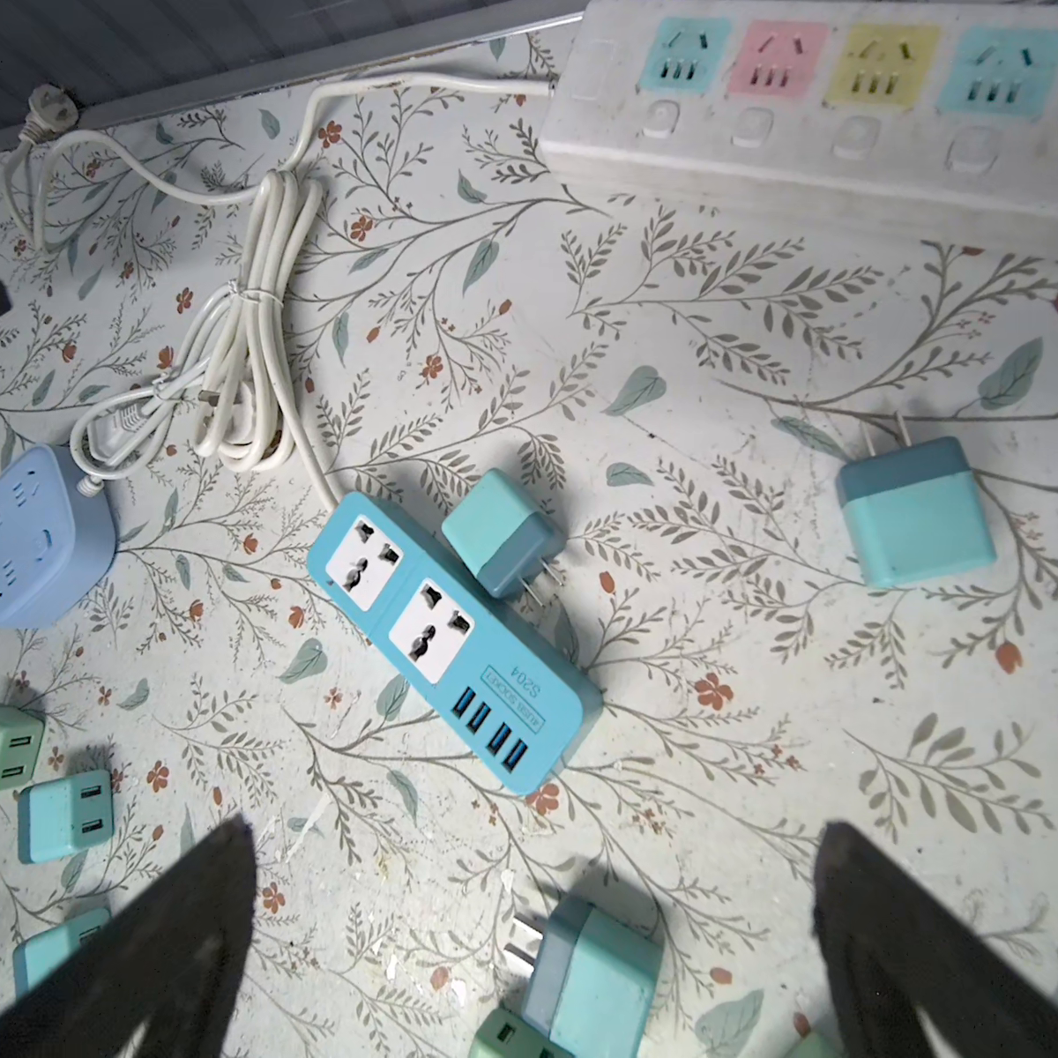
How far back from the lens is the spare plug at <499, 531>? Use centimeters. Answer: 27.2 centimeters
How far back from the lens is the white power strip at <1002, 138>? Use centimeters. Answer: 22.1 centimeters
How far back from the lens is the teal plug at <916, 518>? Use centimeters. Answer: 21.5 centimeters
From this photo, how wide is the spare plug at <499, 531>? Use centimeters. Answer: 4.8 centimeters
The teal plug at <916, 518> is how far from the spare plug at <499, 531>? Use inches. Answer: 6.5 inches
